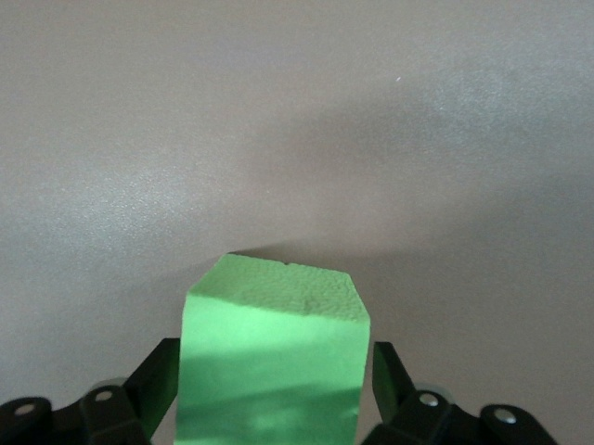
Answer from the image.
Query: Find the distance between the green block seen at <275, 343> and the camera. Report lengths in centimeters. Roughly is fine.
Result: 11 centimeters
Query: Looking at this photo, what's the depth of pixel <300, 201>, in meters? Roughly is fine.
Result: 0.17 meters
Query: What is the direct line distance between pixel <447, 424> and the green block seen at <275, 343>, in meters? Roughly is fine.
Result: 0.05 meters
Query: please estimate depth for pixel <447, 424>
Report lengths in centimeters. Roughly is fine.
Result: 10 centimeters
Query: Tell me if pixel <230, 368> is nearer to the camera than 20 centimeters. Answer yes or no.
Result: yes
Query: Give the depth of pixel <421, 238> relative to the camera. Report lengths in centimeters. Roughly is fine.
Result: 17 centimeters
